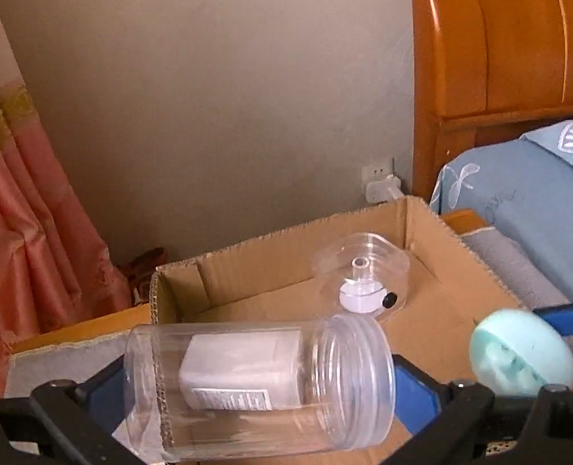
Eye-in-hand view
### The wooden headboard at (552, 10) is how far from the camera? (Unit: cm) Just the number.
69.2

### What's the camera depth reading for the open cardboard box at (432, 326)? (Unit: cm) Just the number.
34.0

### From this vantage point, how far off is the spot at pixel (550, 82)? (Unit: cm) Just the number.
76.0

